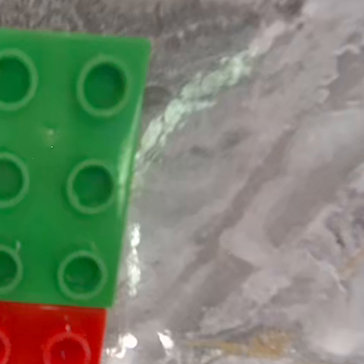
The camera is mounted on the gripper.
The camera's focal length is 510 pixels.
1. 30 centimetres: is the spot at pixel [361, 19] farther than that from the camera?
no
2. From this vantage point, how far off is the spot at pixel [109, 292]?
10.0 centimetres
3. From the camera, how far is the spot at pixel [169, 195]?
12.2 centimetres
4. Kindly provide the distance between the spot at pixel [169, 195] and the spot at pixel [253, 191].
1.9 centimetres
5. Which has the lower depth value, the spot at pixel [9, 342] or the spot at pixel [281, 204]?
the spot at pixel [9, 342]
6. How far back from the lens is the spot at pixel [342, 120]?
13.1 centimetres
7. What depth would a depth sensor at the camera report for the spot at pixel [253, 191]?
12.8 centimetres
